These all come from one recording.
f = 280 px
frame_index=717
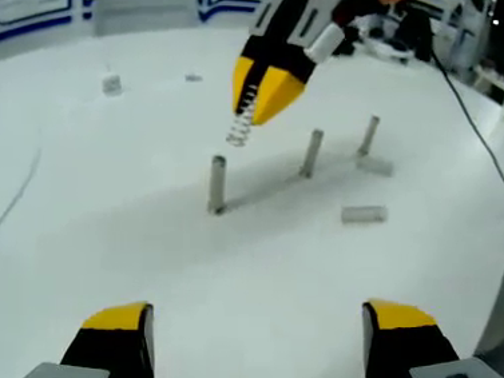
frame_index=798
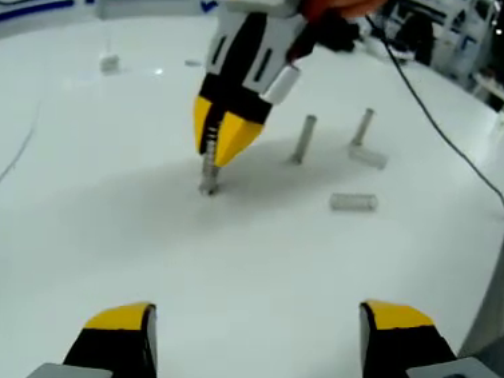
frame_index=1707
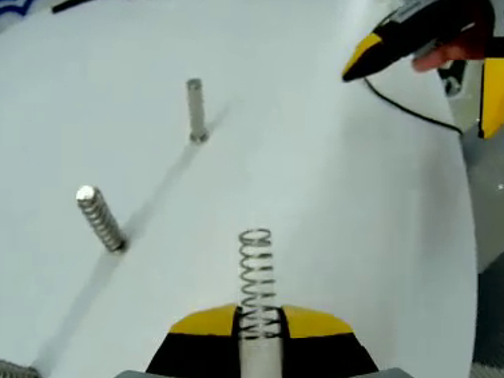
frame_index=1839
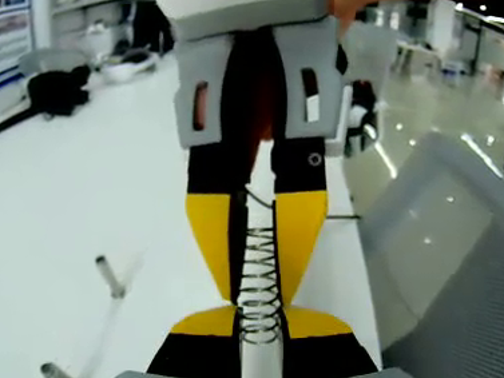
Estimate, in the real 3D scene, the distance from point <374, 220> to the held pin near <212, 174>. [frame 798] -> 6.8 inches.
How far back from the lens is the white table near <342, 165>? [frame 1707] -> 9.3 inches.
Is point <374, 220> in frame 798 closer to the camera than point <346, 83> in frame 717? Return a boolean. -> True
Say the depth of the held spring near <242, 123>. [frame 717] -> 9.0 inches.
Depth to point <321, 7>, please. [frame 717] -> 6.7 inches.
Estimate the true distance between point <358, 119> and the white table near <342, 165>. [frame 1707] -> 3.2 inches.
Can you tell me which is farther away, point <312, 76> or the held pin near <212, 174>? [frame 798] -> Point <312, 76>.
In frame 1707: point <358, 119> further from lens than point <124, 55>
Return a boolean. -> False
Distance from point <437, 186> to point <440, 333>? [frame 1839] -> 6.5 inches.
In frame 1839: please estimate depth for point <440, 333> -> 8.4 inches.
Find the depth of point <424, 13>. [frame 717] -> 65.9 inches.
